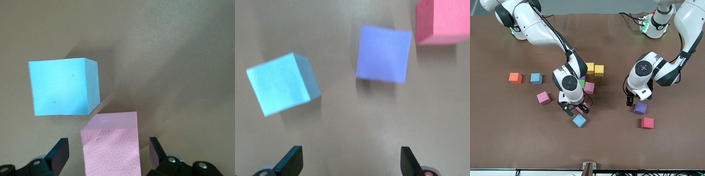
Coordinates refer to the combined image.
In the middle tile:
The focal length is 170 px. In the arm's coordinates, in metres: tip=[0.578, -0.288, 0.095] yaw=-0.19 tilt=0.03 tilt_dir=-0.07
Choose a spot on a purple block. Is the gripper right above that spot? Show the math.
Purple block: at (383, 53)
Where the gripper would land: (353, 126)
Offset right in the image ≈ 0.039 m
Offset up in the image ≈ 0.105 m
Image right, in the arm's axes = (cos(yaw), sin(yaw)) = (cos(-0.19), sin(-0.19)) = (0.982, -0.189)
Image up, in the arm's axes = (-sin(yaw), cos(yaw)) = (0.189, 0.982)
Move = offset right × image right + offset up × image up = 0.039 × (0.982, -0.189) + 0.105 × (0.189, 0.982) = (0.058, 0.096) m
New position = tip + move = (0.578, -0.288) + (0.058, 0.096) = (0.636, -0.192) m
Distance to move = √(0.058² + 0.096²) = 0.112 m
Lined up (within 0.02 m)? 0.112 ≥ 0.02, so no
